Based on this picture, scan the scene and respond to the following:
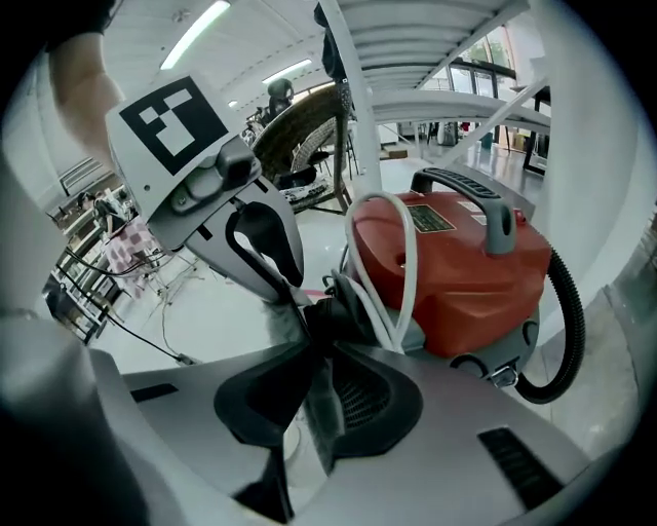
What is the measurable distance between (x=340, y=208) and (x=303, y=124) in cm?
29.5

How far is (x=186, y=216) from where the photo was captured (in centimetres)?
8.8

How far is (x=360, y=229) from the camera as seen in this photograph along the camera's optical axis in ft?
0.464

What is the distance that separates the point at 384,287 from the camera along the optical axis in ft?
0.375

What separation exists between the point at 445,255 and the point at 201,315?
3.560ft

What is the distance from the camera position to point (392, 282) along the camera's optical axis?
10.6 cm

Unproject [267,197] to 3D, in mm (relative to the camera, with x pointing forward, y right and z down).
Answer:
(140, -59, -66)

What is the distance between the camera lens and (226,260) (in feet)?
0.375

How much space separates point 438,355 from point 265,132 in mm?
442

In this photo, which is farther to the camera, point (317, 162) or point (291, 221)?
point (317, 162)

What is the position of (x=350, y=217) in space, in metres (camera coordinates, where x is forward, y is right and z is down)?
(0.151, 0.023, -0.048)

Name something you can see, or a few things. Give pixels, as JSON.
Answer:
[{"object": "black hose", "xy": [570, 329]}]

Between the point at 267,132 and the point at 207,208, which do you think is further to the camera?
the point at 267,132

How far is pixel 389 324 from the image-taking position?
10.4cm

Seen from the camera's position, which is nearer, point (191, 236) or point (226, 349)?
point (191, 236)

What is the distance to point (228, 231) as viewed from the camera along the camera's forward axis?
11.7 centimetres

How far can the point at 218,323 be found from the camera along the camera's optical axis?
2.230 feet

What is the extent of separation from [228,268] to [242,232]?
61mm
